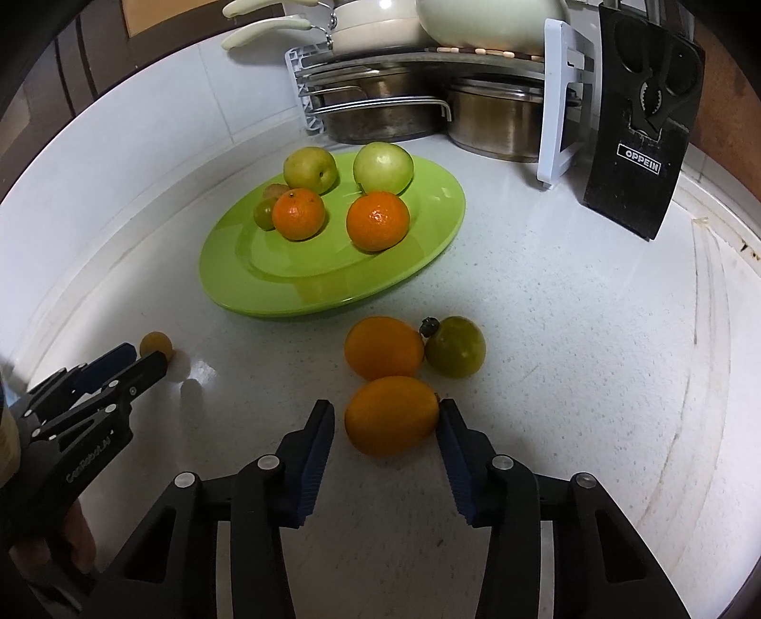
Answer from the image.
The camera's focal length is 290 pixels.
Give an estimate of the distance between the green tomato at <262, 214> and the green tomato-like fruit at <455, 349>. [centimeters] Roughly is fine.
About 20 cm
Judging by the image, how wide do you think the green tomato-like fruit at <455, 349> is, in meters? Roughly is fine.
About 0.03 m
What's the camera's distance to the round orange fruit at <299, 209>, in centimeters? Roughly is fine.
About 19 cm
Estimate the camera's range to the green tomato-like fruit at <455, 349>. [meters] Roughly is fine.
About 0.12 m
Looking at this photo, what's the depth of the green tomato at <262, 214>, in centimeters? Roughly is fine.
About 22 cm
